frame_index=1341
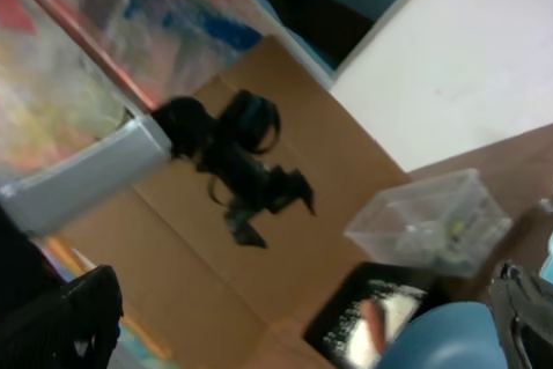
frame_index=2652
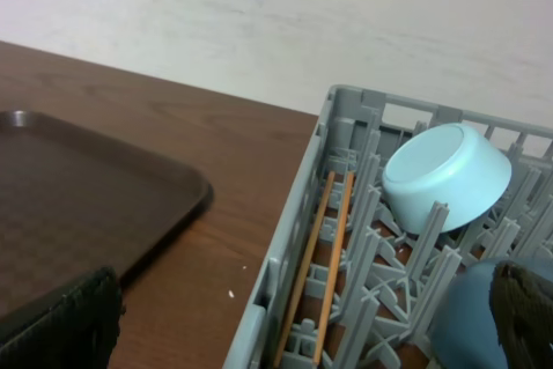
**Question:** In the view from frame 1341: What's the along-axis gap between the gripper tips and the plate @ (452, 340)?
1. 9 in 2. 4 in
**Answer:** 1

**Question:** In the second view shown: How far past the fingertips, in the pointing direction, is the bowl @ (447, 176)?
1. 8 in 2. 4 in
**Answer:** 1

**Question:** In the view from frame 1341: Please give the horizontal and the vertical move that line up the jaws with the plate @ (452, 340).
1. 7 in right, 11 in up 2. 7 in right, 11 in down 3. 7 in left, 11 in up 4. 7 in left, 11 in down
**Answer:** 2

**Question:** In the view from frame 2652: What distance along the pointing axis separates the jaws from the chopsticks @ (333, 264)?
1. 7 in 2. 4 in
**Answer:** 1

